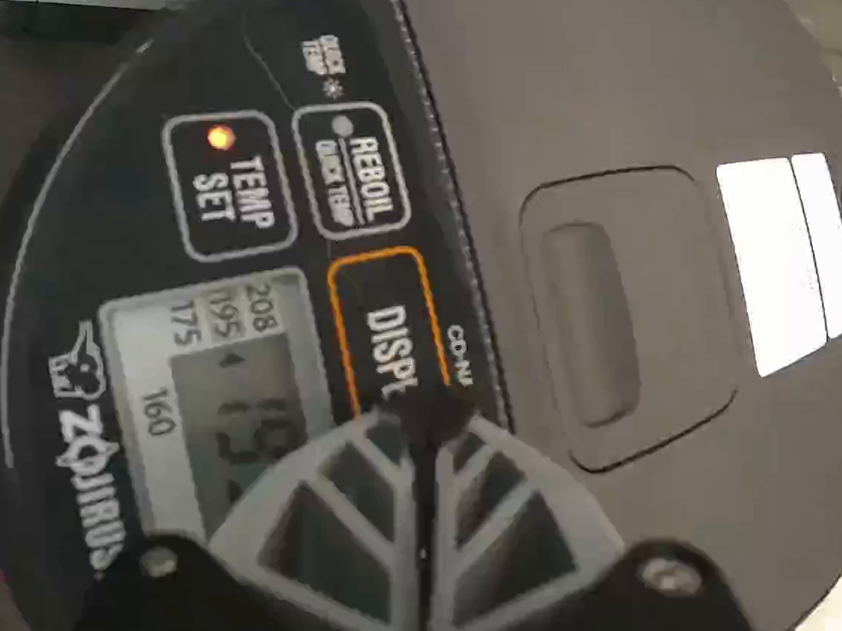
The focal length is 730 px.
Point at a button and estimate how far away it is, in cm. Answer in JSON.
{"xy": [227, 165], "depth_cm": 10.8}
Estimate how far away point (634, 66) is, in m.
0.169
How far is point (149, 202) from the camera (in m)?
0.101
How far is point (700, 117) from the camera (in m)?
0.178
